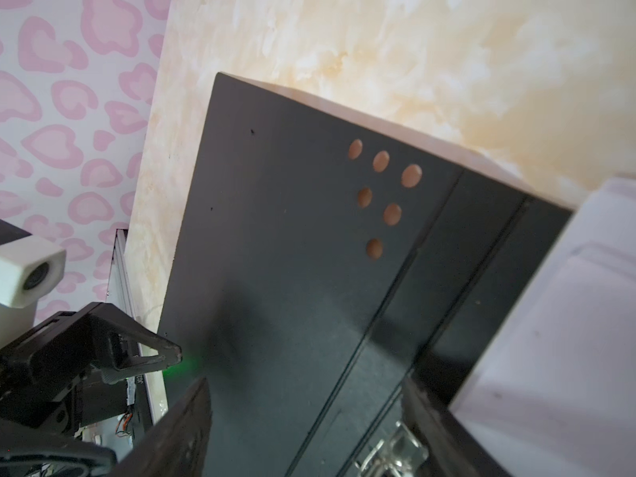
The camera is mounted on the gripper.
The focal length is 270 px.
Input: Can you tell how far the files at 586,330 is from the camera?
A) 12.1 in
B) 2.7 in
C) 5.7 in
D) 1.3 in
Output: B
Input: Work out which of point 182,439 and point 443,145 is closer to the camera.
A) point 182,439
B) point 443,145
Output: A
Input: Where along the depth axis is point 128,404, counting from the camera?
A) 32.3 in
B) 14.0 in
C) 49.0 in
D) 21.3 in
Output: B
